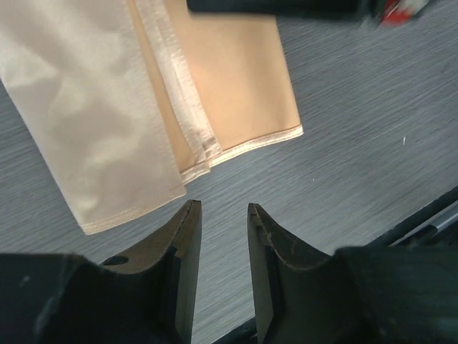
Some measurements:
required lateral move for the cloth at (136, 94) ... left
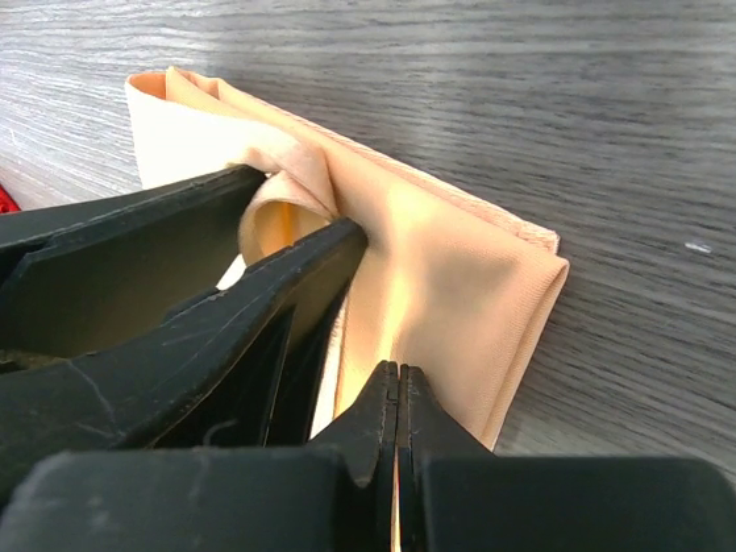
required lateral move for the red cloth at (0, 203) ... left
